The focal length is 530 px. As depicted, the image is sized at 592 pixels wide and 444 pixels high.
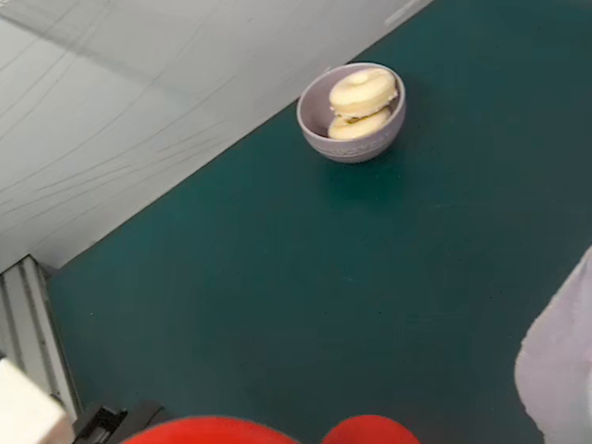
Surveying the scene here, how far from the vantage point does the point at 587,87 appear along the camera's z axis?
0.623 metres

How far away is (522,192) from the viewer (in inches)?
22.11

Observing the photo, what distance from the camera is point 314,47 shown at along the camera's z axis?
769 mm

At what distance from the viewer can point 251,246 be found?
0.596m

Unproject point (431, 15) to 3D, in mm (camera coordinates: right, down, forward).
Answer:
(177, -263, 764)

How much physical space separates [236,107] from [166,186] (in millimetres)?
146

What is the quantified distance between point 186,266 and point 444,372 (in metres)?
0.287

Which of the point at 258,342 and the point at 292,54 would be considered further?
the point at 292,54

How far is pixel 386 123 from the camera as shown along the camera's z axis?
581mm

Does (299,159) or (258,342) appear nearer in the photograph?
(258,342)

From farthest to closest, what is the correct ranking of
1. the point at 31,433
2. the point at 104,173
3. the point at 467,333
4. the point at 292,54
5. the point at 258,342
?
the point at 292,54 > the point at 104,173 > the point at 258,342 > the point at 467,333 > the point at 31,433

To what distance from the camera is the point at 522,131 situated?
60.8 cm

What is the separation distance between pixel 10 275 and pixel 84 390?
0.719 feet

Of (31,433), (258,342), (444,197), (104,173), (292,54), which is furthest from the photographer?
(292,54)

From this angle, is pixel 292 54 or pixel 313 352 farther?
pixel 292 54

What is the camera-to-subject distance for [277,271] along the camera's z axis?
56.9cm

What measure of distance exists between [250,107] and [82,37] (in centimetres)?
25.7

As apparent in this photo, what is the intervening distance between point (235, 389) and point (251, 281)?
0.367 ft

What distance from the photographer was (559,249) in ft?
1.700

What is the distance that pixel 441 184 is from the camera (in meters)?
0.589

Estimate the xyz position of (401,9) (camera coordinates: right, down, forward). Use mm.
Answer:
(148, -294, 821)

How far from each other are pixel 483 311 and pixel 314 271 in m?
0.156

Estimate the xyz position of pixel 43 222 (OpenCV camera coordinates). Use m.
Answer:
(-0.339, 0.000, 0.668)
